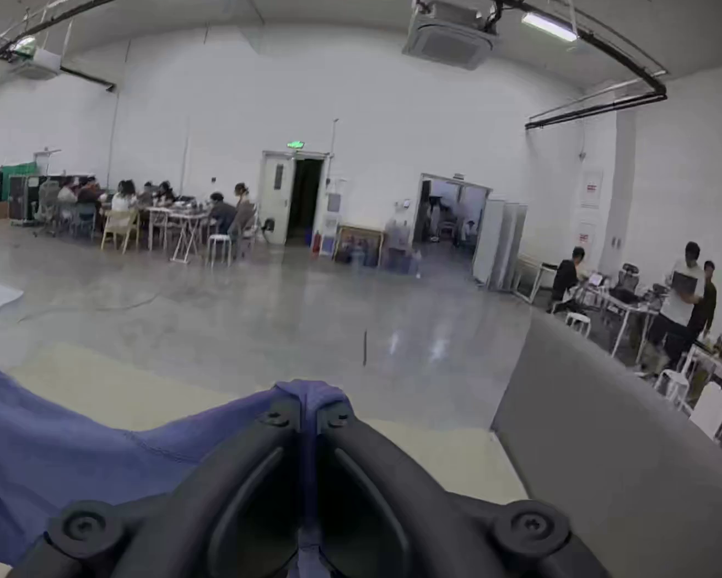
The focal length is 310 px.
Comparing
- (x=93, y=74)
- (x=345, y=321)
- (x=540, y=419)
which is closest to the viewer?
(x=540, y=419)

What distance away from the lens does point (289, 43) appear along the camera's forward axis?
18.364 ft

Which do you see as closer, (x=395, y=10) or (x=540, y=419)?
(x=540, y=419)

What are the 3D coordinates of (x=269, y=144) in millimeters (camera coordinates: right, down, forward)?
(-1984, -3256, 6320)

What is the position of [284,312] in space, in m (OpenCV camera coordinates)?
(-0.832, 0.263, 3.367)

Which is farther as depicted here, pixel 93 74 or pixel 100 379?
pixel 93 74

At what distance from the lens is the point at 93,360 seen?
3.168ft

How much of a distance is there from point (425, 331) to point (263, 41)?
7.127 m

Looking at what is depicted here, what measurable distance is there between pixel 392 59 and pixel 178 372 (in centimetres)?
730.6

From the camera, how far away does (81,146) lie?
225.38 inches

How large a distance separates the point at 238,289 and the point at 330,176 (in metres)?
3.907

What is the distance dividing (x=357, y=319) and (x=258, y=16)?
6882mm

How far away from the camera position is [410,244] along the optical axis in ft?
21.962

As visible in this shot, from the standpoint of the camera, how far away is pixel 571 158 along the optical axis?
6656 millimetres

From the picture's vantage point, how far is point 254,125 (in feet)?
20.202

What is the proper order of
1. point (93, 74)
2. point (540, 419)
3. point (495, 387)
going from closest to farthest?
point (540, 419), point (495, 387), point (93, 74)

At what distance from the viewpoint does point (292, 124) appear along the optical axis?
20.411 feet

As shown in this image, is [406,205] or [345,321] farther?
[406,205]

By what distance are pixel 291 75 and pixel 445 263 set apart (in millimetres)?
5955

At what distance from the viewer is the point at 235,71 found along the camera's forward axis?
5712 millimetres

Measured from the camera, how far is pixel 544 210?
7010 millimetres

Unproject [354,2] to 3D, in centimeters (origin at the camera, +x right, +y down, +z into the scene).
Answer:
(15.0, -573.8, 458.9)

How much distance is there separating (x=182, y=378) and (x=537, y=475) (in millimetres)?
2015
